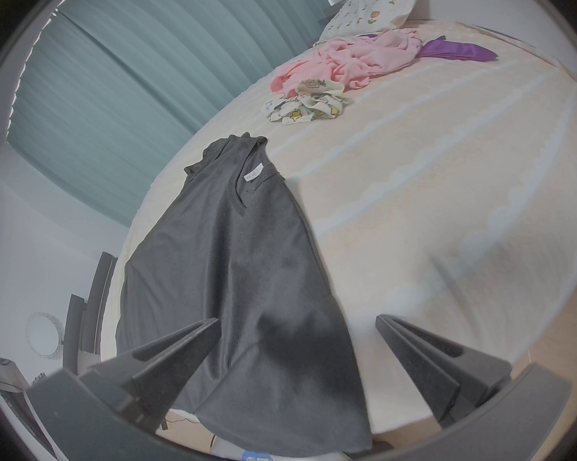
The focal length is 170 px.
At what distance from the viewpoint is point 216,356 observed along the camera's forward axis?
0.120 m

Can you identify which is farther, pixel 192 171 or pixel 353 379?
pixel 192 171

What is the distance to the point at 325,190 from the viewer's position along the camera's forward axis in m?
0.155

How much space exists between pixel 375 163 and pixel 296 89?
18.4 cm

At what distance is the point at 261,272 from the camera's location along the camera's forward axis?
0.453 feet

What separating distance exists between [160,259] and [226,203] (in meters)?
0.205

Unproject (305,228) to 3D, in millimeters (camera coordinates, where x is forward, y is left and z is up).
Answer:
(137, -14, 2)

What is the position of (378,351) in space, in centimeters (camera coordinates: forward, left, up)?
(7.7, -5.1, -6.9)

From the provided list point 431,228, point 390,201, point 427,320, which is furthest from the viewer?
point 390,201

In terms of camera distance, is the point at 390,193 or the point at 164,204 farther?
the point at 164,204

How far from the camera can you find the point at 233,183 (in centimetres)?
24.5

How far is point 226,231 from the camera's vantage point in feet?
0.650

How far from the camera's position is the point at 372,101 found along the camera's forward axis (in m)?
0.186

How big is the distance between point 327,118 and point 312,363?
0.903 feet

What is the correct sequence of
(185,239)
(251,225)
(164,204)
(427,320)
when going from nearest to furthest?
(427,320), (251,225), (185,239), (164,204)

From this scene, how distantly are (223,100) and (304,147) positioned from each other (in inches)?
60.06

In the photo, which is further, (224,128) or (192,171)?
(224,128)

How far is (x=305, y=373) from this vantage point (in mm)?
80

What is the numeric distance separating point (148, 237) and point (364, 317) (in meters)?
0.559

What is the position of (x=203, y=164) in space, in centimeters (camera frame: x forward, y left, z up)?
(38.4, 21.2, 16.3)

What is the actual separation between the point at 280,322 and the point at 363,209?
103mm

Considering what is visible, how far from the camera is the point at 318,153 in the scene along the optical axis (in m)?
0.187

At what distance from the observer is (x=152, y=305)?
23.5 centimetres
